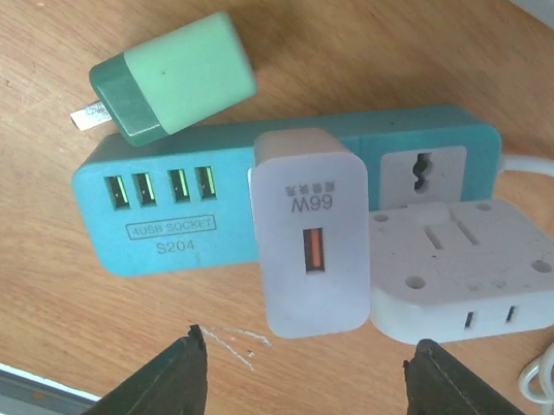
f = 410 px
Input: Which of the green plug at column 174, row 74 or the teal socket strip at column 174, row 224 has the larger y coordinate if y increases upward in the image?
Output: The green plug
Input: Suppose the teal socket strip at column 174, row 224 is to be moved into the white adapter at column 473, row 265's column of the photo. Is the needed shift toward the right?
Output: Yes
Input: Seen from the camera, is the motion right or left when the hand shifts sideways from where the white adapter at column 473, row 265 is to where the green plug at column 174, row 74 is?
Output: Left
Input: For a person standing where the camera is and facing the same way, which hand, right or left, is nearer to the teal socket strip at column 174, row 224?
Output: Left
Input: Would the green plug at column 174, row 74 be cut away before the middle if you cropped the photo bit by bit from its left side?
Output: Yes
